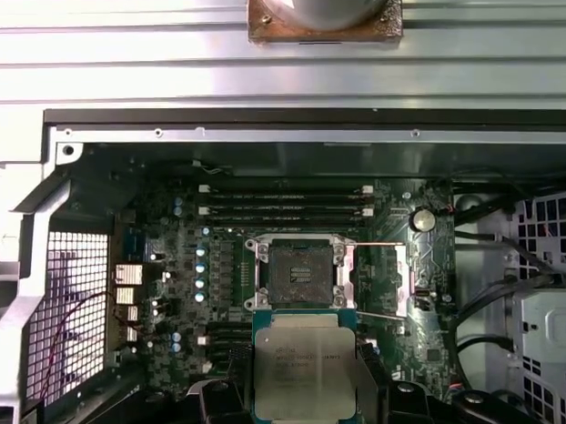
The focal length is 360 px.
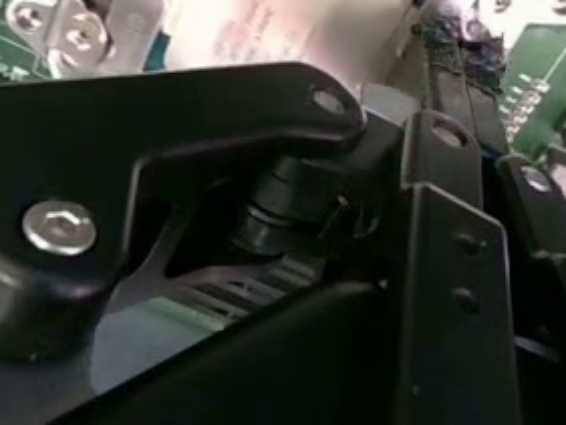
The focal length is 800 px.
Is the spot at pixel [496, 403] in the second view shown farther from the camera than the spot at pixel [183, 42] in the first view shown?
No.
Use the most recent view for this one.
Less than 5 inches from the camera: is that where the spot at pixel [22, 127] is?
Yes.
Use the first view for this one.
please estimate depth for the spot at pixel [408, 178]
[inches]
13.4 inches.
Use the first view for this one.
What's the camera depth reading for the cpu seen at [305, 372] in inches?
5.9 inches.
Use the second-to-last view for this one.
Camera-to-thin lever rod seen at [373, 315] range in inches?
12.9 inches.
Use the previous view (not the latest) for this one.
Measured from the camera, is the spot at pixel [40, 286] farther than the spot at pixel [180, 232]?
No.
